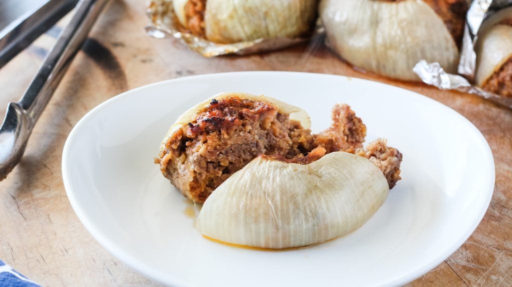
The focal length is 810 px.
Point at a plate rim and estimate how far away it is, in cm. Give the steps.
Pixel: (177, 282)
Endpoints: (64, 181), (494, 178)
Apparent size = sqrt((494 - 64)**2 + (181 - 178)**2) = 430 px
Physical size ~ 20.0 cm
Depth = focal length * physical size / apparent size = 810 * 20.0 / 430 = 37.7 cm
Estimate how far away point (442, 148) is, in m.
0.46
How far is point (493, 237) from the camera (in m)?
0.45
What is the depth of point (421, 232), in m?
0.40
